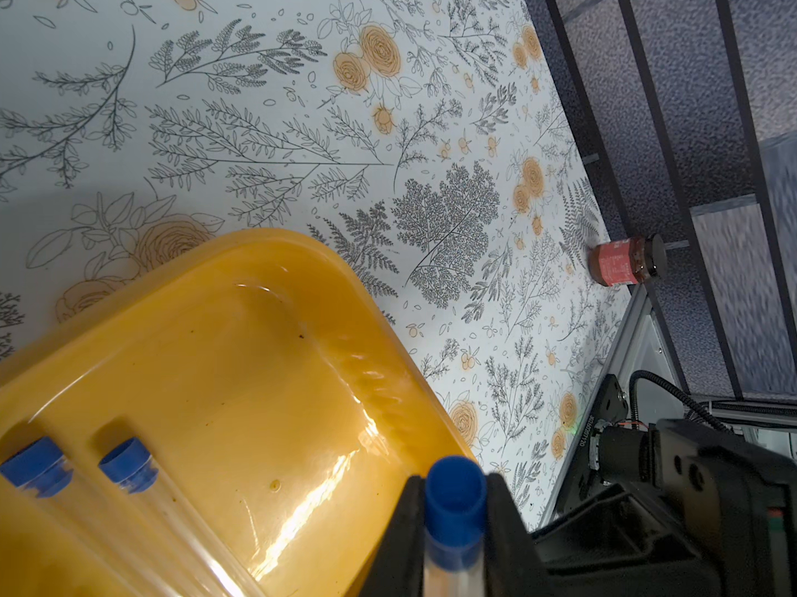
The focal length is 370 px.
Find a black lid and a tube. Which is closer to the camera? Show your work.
Black lid: at (655, 243), depth ≈ 46.5 cm
Tube: at (456, 486), depth ≈ 8.6 cm
Depths: 8.6 < 46.5
Closer: tube
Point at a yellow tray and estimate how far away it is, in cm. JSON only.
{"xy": [242, 358], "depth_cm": 21.0}
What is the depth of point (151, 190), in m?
0.193
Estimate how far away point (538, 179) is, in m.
0.454
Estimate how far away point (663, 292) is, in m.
0.653
